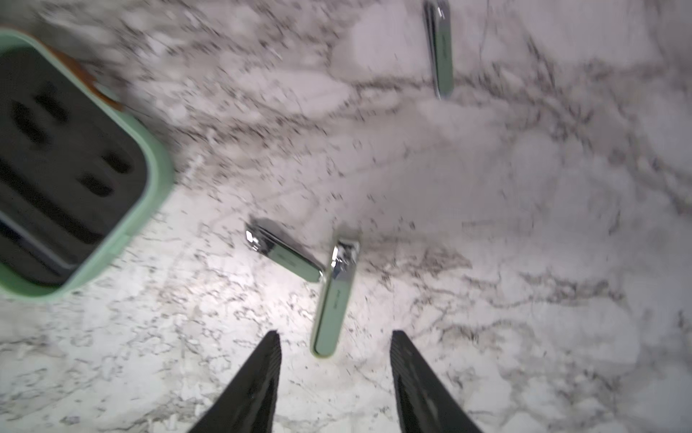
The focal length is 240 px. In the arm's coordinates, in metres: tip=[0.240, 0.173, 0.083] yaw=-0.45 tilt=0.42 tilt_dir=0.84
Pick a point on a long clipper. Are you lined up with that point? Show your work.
Long clipper: pixel (333, 300)
Where the gripper would land: (326, 281)
Offset right in the picture ≈ 0.005 m
Offset up in the picture ≈ -0.012 m
Picture right, in the arm's axes = (cos(yaw), sin(yaw)) = (cos(-0.45), sin(-0.45)) = (0.900, -0.435)
Picture up, in the arm's axes = (-sin(yaw), cos(yaw)) = (0.435, 0.900)
Move = offset right × picture right + offset up × picture up = 0.005 × (0.900, -0.435) + (-0.012) × (0.435, 0.900) = (-0.001, -0.013) m
Goal = tip + move = (0.240, 0.173) + (-0.001, -0.013) = (0.239, 0.160) m
Distance to move = √((-0.001)² + (-0.013)²) = 0.013 m
Lined up (within 0.02 m)? 0.013 < 0.02, so yes
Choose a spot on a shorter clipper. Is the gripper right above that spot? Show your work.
Shorter clipper: pixel (285, 252)
Where the gripper would land: (326, 281)
Offset right in the picture ≈ -0.027 m
Offset up in the picture ≈ 0.022 m
Picture right, in the arm's axes = (cos(yaw), sin(yaw)) = (cos(-0.45), sin(-0.45)) = (0.900, -0.435)
Picture up, in the arm's axes = (-sin(yaw), cos(yaw)) = (0.435, 0.900)
Move = offset right × picture right + offset up × picture up = -0.027 × (0.900, -0.435) + 0.022 × (0.435, 0.900) = (-0.015, 0.032) m
Goal = tip + move = (0.240, 0.173) + (-0.015, 0.032) = (0.225, 0.205) m
Distance to move = √((-0.015)² + 0.032²) = 0.035 m
Lined up (within 0.02 m)? 0.035 ≥ 0.02, so no
